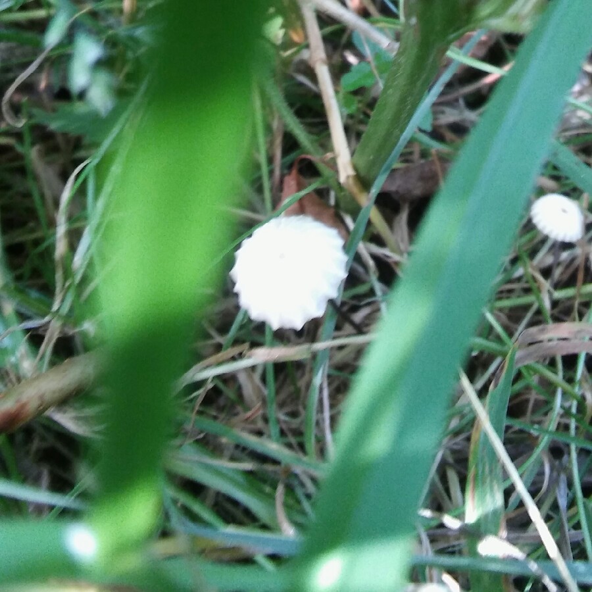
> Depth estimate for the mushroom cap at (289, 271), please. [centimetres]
It's 9.4 centimetres away.
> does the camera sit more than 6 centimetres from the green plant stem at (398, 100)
Yes
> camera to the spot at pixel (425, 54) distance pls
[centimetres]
It's roughly 9.0 centimetres from the lens.
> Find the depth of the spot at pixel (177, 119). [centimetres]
About 5.2 centimetres from the camera.
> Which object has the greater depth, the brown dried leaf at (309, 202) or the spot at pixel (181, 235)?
The brown dried leaf at (309, 202), it's more distant.
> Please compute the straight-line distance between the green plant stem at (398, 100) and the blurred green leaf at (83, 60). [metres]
I'd say 0.043 metres.
